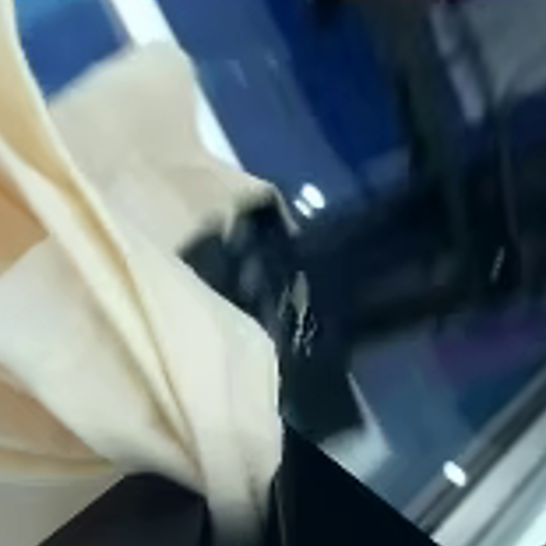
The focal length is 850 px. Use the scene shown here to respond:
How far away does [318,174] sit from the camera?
59.6 cm

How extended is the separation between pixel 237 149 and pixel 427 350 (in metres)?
0.200

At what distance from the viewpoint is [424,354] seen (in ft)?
2.014

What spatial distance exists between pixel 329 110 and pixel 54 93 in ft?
0.709

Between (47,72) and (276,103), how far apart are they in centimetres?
17.0

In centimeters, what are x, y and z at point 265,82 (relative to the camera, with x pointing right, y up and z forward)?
(-0.5, 13.2, 59.1)

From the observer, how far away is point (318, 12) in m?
0.642

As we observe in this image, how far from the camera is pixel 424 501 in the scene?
569 mm

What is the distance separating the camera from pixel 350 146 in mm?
622

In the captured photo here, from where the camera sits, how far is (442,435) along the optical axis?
602 mm

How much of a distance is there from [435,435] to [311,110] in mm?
245

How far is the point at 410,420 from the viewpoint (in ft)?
1.929

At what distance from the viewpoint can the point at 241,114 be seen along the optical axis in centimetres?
56.9

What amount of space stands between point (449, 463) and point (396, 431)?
0.163 feet

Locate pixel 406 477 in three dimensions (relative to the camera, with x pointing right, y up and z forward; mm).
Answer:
(89, -137, 568)

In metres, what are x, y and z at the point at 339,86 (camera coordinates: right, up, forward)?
(0.049, 0.138, 0.635)

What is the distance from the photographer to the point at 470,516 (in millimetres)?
586

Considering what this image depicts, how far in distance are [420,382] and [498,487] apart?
96 mm
